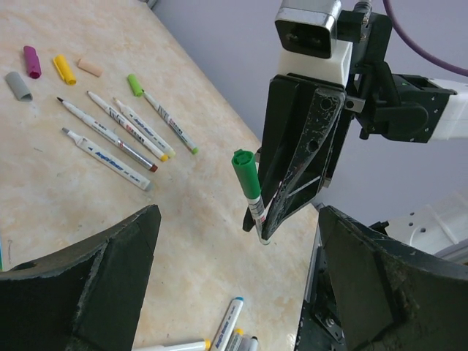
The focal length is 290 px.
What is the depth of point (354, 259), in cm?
10.2
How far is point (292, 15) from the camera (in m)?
0.196
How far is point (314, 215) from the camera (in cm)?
70.8
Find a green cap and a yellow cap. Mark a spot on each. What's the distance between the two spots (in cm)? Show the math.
Green cap: pixel (243, 161), depth ~ 15.2 cm
Yellow cap: pixel (61, 62), depth ~ 34.9 cm
Offset in the image plane ~ 25.7 cm
Depth offset = 34.9 - 15.2 = 19.7 cm
Straight-line distance = sqrt(offset in the image plane**2 + depth offset**2) = sqrt(25.7**2 + 19.7**2) = 32.4 cm
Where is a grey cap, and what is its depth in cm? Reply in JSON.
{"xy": [13, 78], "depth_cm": 28.5}
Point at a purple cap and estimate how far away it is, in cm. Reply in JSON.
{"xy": [33, 66], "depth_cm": 31.2}
